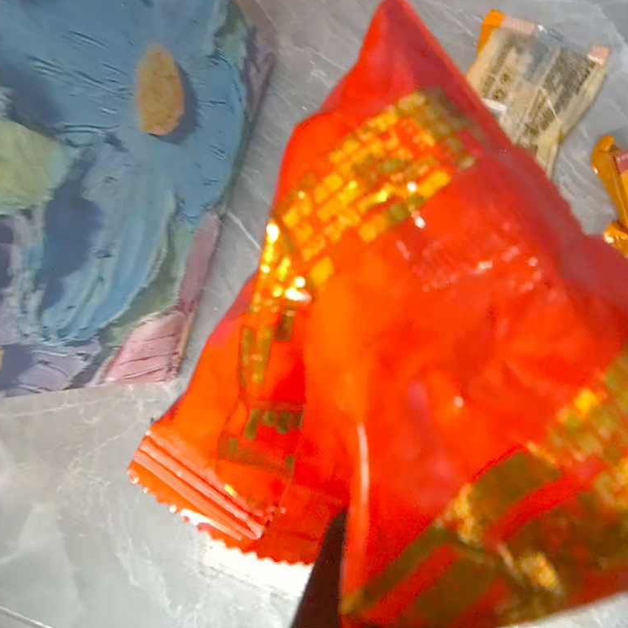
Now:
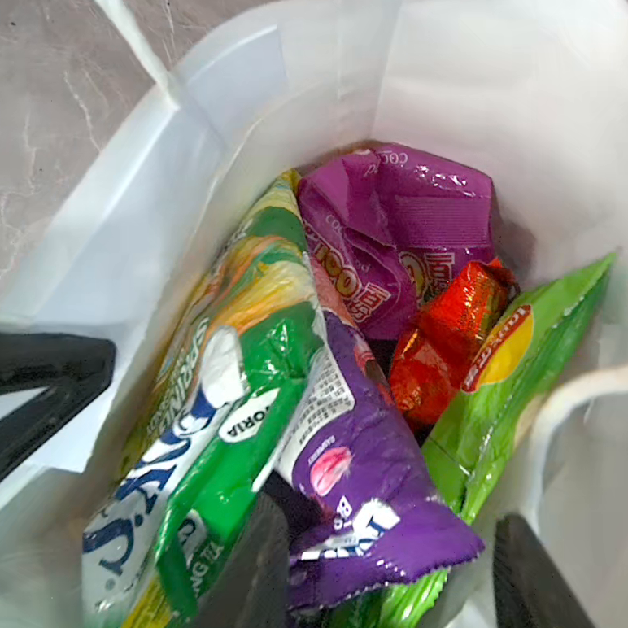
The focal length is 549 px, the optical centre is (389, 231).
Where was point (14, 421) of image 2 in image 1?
moved
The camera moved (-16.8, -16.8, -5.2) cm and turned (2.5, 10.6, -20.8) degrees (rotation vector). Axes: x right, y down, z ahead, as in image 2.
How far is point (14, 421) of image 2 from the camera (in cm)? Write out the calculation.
Match in image 1: it moved, so can't triangulate
Depth ≈ 13.9 cm
